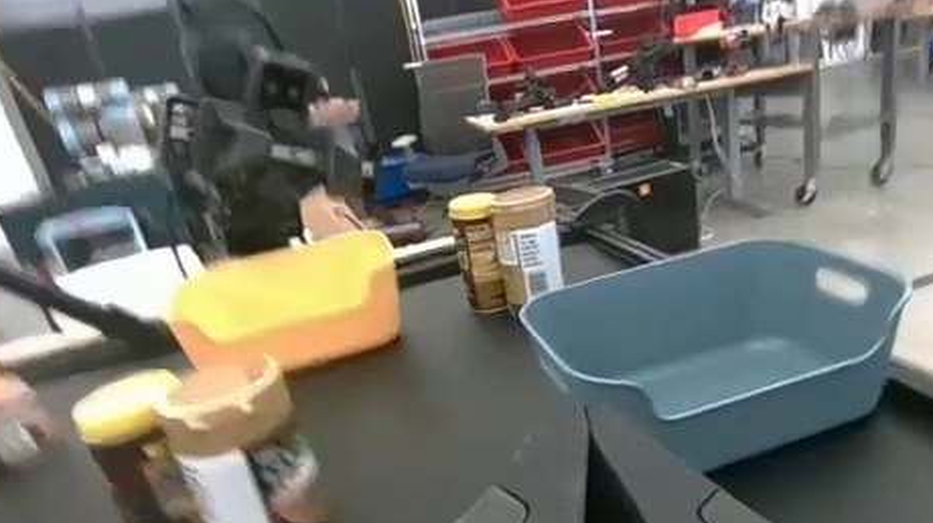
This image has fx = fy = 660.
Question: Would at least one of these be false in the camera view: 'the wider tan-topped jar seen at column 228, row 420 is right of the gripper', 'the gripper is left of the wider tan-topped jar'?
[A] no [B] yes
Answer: [B]

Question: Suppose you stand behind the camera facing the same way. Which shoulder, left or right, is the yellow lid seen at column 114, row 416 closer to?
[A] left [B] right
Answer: [A]

